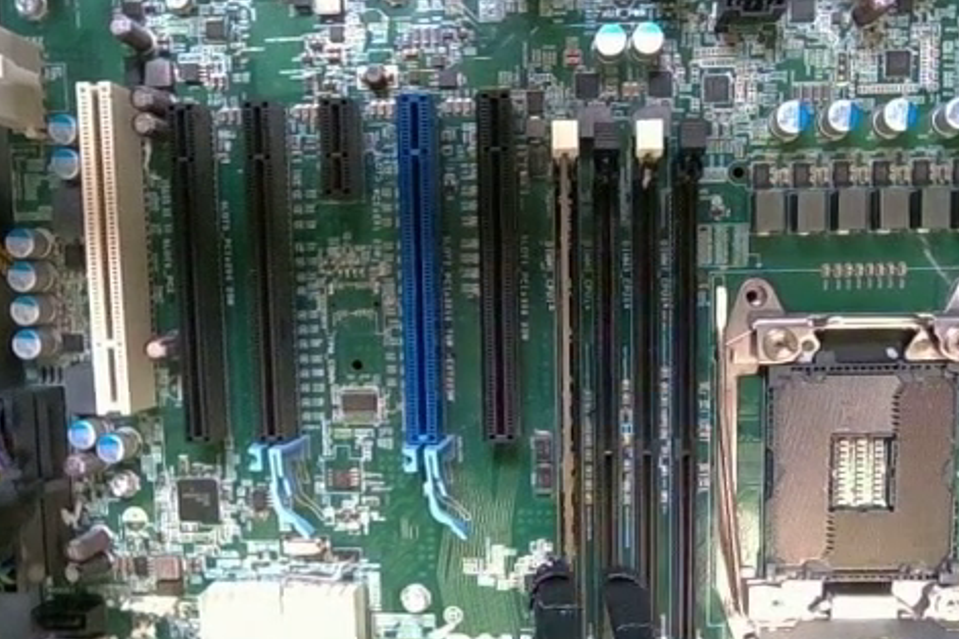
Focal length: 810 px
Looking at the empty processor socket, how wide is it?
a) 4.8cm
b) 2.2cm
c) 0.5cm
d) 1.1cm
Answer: a
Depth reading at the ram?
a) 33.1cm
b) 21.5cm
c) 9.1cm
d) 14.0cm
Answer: b
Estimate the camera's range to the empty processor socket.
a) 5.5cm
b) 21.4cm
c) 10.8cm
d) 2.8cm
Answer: b
